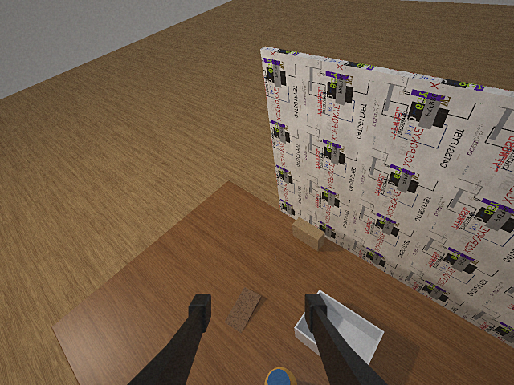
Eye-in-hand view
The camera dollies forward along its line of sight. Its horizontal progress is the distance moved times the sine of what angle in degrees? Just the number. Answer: 43
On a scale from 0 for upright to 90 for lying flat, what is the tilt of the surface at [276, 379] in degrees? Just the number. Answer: 90
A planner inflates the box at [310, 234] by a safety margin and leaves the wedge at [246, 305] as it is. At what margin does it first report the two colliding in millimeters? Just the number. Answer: 159
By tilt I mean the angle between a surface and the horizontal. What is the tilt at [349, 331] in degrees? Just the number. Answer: 0
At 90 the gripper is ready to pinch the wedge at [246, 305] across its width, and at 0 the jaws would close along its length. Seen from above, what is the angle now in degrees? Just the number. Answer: 58
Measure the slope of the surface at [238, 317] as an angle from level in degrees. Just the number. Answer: 8
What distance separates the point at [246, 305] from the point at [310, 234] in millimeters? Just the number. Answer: 198
